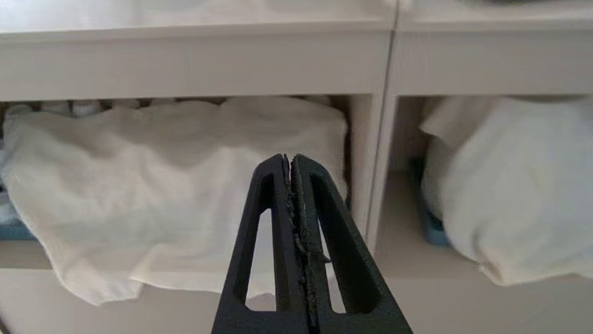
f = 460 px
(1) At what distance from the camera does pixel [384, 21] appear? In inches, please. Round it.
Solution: 23 inches.
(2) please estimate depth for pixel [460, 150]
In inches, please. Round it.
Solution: 33 inches.
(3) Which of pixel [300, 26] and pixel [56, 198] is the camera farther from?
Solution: Pixel [56, 198].
